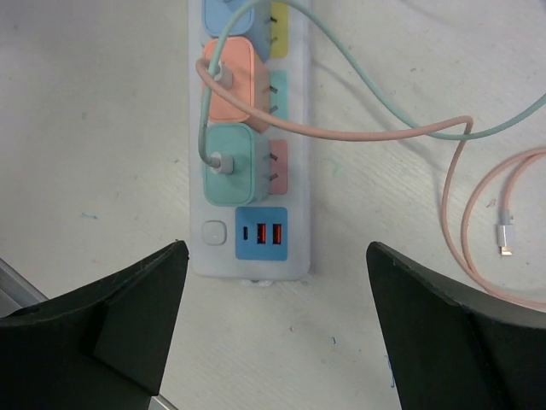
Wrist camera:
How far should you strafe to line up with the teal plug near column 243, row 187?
left 17 mm
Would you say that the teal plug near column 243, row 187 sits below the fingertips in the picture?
no
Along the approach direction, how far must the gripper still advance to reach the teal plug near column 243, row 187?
38 mm
